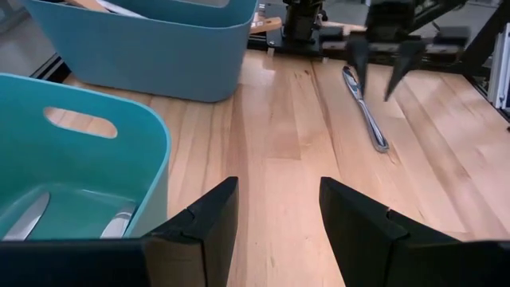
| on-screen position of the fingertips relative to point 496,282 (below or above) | above |
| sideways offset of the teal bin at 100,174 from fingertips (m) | left: 0.16 |
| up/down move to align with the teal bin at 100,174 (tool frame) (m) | down: 0.05 |
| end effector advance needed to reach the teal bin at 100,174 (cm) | 12 |
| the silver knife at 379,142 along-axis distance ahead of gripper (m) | 0.24 |
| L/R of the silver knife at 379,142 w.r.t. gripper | right |
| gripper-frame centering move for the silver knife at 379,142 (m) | right: 0.16, down: 0.06 |
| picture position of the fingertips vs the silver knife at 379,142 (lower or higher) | lower |
